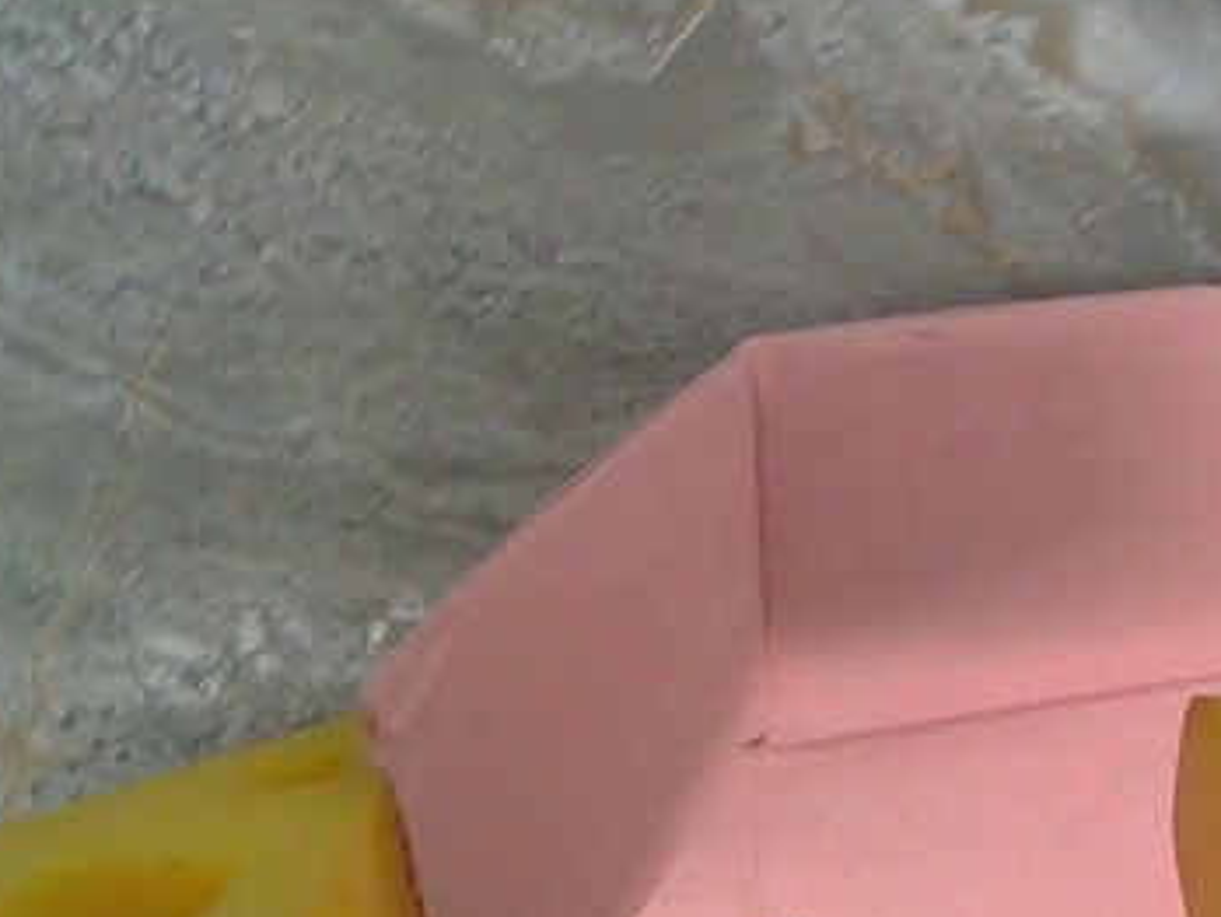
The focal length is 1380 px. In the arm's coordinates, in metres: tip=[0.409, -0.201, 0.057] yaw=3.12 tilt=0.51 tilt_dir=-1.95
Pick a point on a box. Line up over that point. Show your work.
Box: at (837, 666)
Going straight down, the gripper lands at: (756, 661)
Offset right in the image ≈ 0.008 m
Offset up in the image ≈ -0.002 m
Image right, in the arm's axes = (cos(yaw), sin(yaw)) = (cos(3.12), sin(3.12)) = (-1.000, 0.022)
Image up, in the arm's axes = (-sin(yaw), cos(yaw)) = (-0.022, -1.000)
Move = offset right * image right + offset up * image up = 0.008 * (-1.000, 0.022) + (-0.002) * (-0.022, -1.000) = (-0.008, 0.002) m
Target = tip + move = (0.409, -0.201) + (-0.008, 0.002) = (0.401, -0.199) m
Length of the move = sqrt((-0.008)^2 + 0.002^2) = 0.008 m
Lined up before the move (within 0.02 m)? 0.008 < 0.02, so yes
